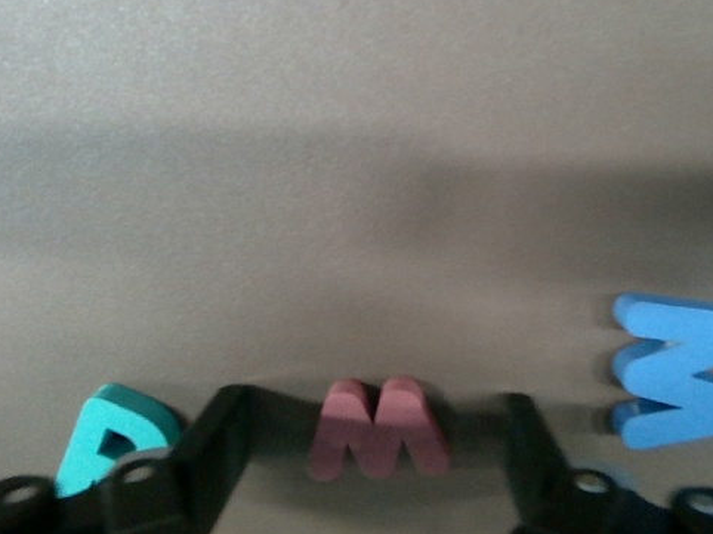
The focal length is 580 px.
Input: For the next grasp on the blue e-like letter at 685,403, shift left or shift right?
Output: right
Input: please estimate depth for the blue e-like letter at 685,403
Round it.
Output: around 0.14 metres
